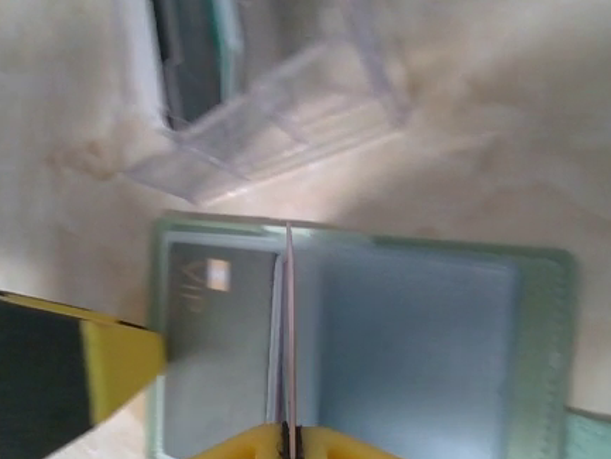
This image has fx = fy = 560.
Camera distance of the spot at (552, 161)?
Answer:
Approximately 14.7 centimetres
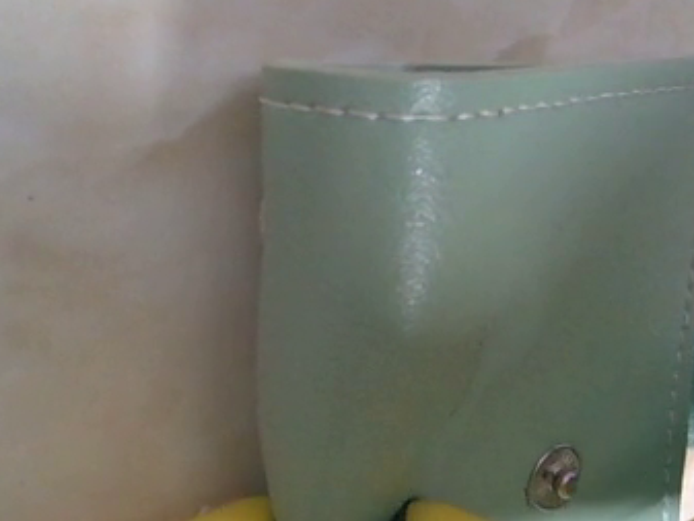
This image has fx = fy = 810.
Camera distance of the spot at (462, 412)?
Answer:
Approximately 8.9 centimetres
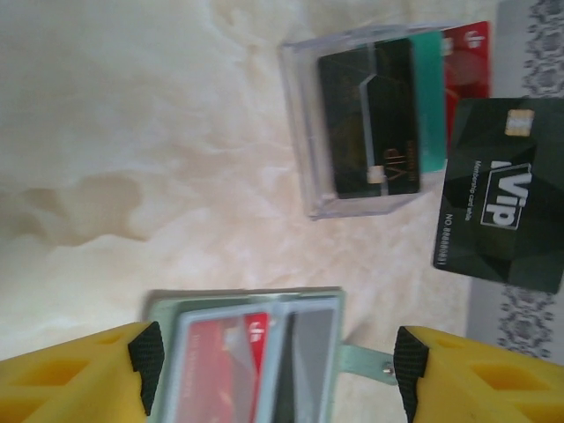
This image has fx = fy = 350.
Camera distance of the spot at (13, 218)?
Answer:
Approximately 11.0 centimetres
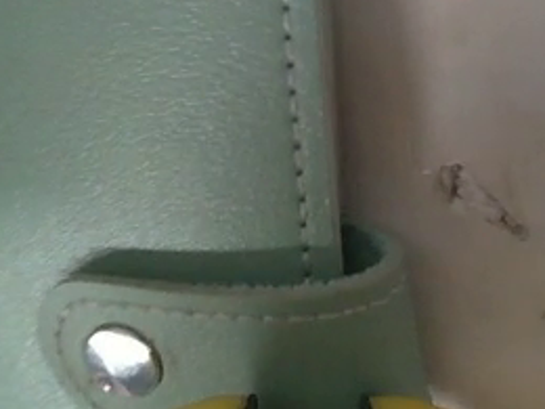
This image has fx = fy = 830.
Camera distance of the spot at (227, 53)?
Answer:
Approximately 8.6 centimetres
